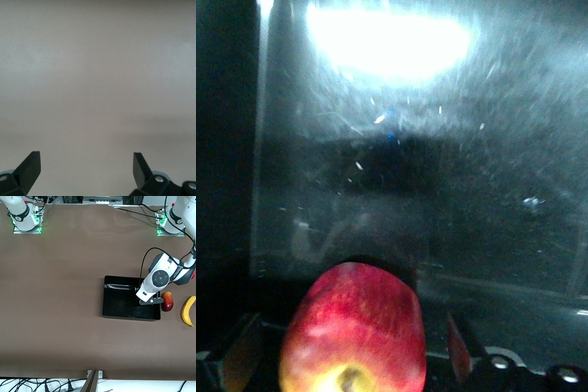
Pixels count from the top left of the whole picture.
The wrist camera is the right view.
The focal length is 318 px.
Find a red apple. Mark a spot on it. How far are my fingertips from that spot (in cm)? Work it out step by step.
Where the fingertips would meet: at (356, 319), depth ≈ 16.4 cm
Red apple: at (354, 332), depth ≈ 13.5 cm
Ahead = object depth - fingertip depth = 13.5 - 16.4 = -2.9 cm
Right of the fingertips ≈ 0.1 cm
Down from the fingertips ≈ -0.6 cm
Total distance = sqrt(ahead^2 + right^2 + down^2) = sqrt((-2.9)^2 + 0.1^2 + (-0.6)^2) = 3.0 cm
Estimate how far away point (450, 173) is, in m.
0.163
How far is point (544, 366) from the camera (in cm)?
19.5
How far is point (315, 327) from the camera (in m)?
0.138
